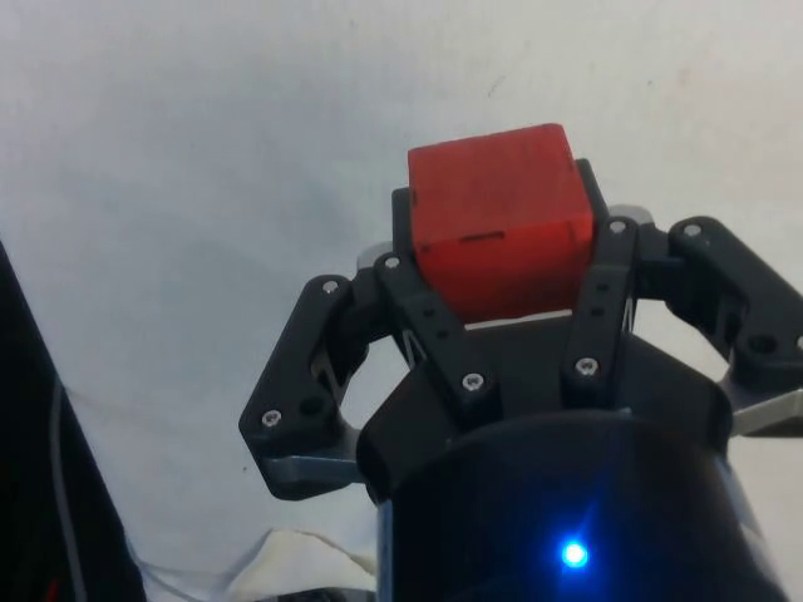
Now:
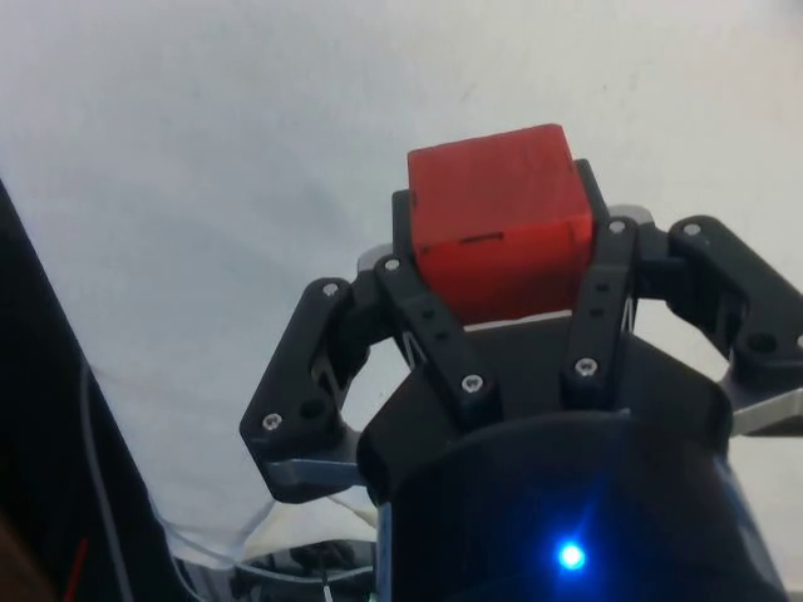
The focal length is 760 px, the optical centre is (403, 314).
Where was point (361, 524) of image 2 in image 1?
[357, 570]
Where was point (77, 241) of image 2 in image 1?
[52, 243]
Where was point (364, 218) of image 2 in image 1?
[374, 224]
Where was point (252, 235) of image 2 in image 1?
[248, 240]
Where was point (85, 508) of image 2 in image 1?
[59, 547]
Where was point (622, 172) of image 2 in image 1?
[664, 176]
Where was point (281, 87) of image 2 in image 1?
[286, 69]
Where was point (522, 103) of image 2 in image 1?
[556, 94]
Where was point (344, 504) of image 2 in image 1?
[339, 548]
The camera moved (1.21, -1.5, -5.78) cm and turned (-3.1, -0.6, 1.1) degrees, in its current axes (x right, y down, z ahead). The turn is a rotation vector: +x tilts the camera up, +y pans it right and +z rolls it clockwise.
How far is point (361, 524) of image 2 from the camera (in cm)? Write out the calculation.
In image 1: (357, 570)
Lens distortion: small
Corrected for the turn = (357, 570) rotated by (3.1, 0.6, -1.1) degrees = (370, 526)
Parallax in x = 370 - 361 = 9 px, too small to triangulate
Depth ≈ 77.2 cm
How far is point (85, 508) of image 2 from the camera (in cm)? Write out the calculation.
In image 1: (59, 547)
Lens distortion: small
Corrected for the turn = (59, 547) rotated by (3.1, 0.6, -1.1) degrees = (78, 508)
Parallax in x = 78 - 85 = -7 px, too small to triangulate
Depth ≈ 110.2 cm
